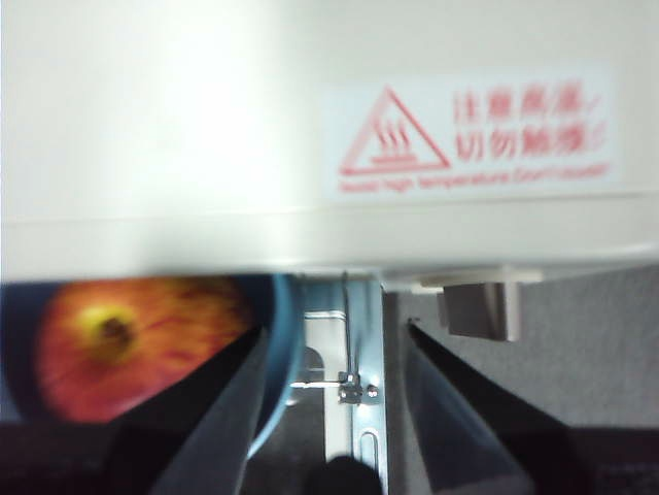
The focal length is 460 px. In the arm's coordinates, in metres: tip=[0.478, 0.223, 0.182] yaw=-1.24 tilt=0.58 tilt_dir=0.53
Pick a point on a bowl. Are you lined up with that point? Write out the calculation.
Bowl: at (283, 361)
Spot straight below the gripper: (365, 336)
Offset right in the image ≈ -0.024 m
Offset up in the image ≈ -0.010 m
Image right, in the arm's axes = (cos(yaw), sin(yaw)) = (cos(-1.24), sin(-1.24)) = (0.325, -0.946)
Image up, in the arm's axes = (-sin(yaw), cos(yaw)) = (0.946, 0.325)
Move = offset right · image right + offset up · image up = -0.024 · (0.325, -0.946) + (-0.010) · (0.946, 0.325) = (-0.017, 0.019) m
Target = tip + move = (0.478, 0.223) + (-0.017, 0.019) = (0.461, 0.242) m
Length of the move = √((-0.017)² + 0.019²) = 0.025 m
Lined up (within 0.02 m)? 0.025 ≥ 0.02, so no
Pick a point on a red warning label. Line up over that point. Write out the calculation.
Red warning label: at (474, 139)
Spot straight below the gripper: (365, 336)
Offset right in the image ≈ 0.032 m
Offset up in the image ≈ 0.038 m
Image right, in the arm's axes = (cos(yaw), sin(yaw)) = (cos(-1.24), sin(-1.24)) = (0.325, -0.946)
Image up, in the arm's axes = (-sin(yaw), cos(yaw)) = (0.946, 0.325)
Move = offset right · image right + offset up · image up = 0.032 · (0.325, -0.946) + 0.038 · (0.946, 0.325) = (0.046, -0.018) m
Target = tip + move = (0.478, 0.223) + (0.046, -0.018) = (0.524, 0.205) m
Length of the move = √(0.046² + (-0.018)²) = 0.049 m
Already lined up (within 0.02 m)? 0.049 ≥ 0.02, so no
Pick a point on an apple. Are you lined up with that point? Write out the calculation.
Apple: at (134, 345)
Spot straight below the gripper: (365, 336)
Offset right in the image ≈ -0.070 m
Offset up in the image ≈ -0.004 m
Image right, in the arm's axes = (cos(yaw), sin(yaw)) = (cos(-1.24), sin(-1.24)) = (0.325, -0.946)
Image up, in the arm's axes = (-sin(yaw), cos(yaw)) = (0.946, 0.325)
Move = offset right · image right + offset up · image up = -0.070 · (0.325, -0.946) + (-0.004) · (0.946, 0.325) = (-0.027, 0.065) m
Target = tip + move = (0.478, 0.223) + (-0.027, 0.065) = (0.451, 0.288) m
Length of the move = √((-0.027)² + 0.065²) = 0.070 m
Lined up (within 0.02 m)? 0.070 ≥ 0.02, so no
